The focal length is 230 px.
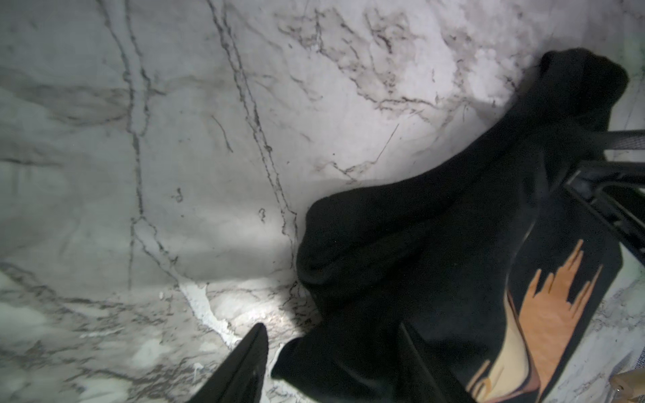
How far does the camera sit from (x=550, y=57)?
5.59 inches

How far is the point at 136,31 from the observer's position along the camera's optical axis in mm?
78

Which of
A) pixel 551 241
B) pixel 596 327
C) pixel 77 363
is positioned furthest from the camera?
pixel 596 327

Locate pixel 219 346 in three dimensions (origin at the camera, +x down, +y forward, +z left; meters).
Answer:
(0.068, 0.117, 0.057)

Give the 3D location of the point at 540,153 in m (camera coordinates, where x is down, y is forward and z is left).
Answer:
(-0.026, 0.119, -0.112)

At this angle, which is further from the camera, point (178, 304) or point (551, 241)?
point (551, 241)

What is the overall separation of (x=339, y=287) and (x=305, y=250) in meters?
0.025

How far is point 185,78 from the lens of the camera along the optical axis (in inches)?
3.37

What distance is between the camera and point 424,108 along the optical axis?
0.124 metres

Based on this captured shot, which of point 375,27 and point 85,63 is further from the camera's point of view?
point 375,27

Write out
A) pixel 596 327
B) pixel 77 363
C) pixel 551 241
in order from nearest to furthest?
pixel 77 363, pixel 551 241, pixel 596 327

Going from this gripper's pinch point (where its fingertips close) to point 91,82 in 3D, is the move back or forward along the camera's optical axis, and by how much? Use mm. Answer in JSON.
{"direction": "back", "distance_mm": 18}

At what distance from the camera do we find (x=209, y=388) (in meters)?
0.065

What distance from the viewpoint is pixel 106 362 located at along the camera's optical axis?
0.101m

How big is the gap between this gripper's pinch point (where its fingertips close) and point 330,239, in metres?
0.038

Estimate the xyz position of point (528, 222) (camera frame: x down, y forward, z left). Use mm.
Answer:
(7, 107, -94)

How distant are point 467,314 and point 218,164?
120 millimetres

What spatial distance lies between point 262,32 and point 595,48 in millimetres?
231

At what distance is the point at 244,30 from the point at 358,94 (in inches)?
2.13

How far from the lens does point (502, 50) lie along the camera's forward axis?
0.438 feet

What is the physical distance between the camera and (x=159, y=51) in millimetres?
81

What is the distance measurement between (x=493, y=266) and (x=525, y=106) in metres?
0.107

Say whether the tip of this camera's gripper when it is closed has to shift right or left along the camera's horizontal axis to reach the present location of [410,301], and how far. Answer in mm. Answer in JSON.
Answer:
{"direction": "right", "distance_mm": 33}

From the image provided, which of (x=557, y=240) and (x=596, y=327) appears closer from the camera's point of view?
(x=557, y=240)

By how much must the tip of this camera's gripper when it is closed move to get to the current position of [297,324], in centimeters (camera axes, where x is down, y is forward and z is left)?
(1.3, 3.4, 1.8)

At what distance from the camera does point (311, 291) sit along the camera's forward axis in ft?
0.371

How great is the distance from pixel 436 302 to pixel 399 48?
0.112 m
